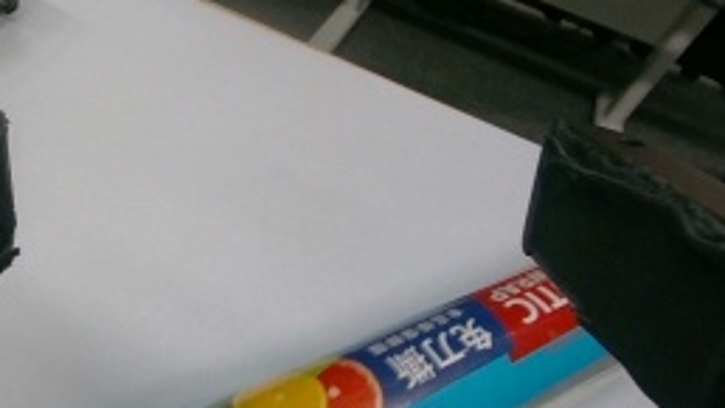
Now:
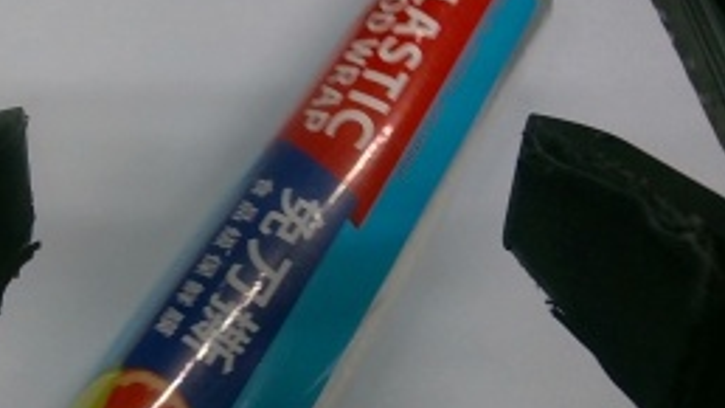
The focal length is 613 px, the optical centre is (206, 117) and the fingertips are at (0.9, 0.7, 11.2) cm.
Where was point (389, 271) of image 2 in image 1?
[526, 401]
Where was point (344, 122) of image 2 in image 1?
[518, 304]
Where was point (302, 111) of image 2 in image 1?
[490, 289]
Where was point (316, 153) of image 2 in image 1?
[494, 311]
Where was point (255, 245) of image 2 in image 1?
[444, 336]
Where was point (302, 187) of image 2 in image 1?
[482, 321]
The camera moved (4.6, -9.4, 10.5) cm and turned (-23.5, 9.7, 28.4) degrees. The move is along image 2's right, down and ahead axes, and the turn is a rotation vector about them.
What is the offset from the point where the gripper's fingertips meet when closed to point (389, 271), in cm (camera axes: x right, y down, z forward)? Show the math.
Same point in image 1: (526, 401)
Lens distortion: small
Corrected for the turn = (526, 401) rotated by (23.5, -9.7, -28.4) degrees = (420, -6)
Shift in y = -6 - 271 = -277 px
Pixels from centre = -6 - 117 = -123 px
Depth = (focal length * move down - pixels from centre * move ahead) / shift = (613 * (-9.4) - (-123) * 10.5) / (-277) = (-5762.2 - (-1291.5)) / (-277) = -4470.7 / (-277) = 16.1 cm
Right of the camera = (x - centre x) * depth / focal length = (389 - 206) * 16.1 / 613 = 4.8 cm
Down from the camera = (y - centre y) * depth / focal length = (271 - 117) * 16.1 / 613 = 4.0 cm
Offset = (right, down, depth) - fingertips = (4.8, 4.0, 16.1) - (0.9, 0.7, 11.2) = (3.9, 3.3, 4.9) cm
If I closed now, would that point be between the fingertips? no
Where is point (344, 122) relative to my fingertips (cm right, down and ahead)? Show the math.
Same point in image 1: (518, 304)
Lens distortion: small
Corrected for the turn = (518, 304) rotated by (23.5, -9.7, -28.4) degrees = (389, -83)
Shift in y = -83 - 122 = -205 px
Pixels from centre = -83 - 117 = -200 px
Depth = (focal length * move down - pixels from centre * move ahead) / shift = (613 * (-9.4) - (-200) * 10.5) / (-205) = (-5762.2 - (-2100)) / (-205) = -3662.2 / (-205) = 17.9 cm
Right of the camera = (x - centre x) * depth / focal length = (344 - 206) * 17.9 / 613 = 4.0 cm
Down from the camera = (y - centre y) * depth / focal length = (122 - 117) * 17.9 / 613 = 0.1 cm
Offset = (right, down, depth) - fingertips = (4.0, 0.1, 17.9) - (0.9, 0.7, 11.2) = (3.1, -0.6, 6.7) cm
If I closed now, would that point be between the fingertips? no
